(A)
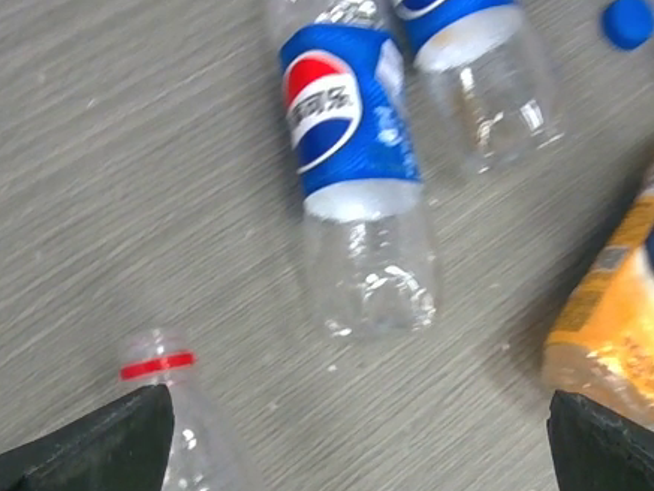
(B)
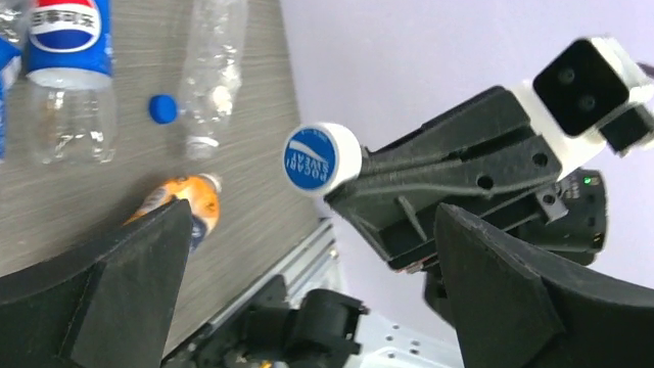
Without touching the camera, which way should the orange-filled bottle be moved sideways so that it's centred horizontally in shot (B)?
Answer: right
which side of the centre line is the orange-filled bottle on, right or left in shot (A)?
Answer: right
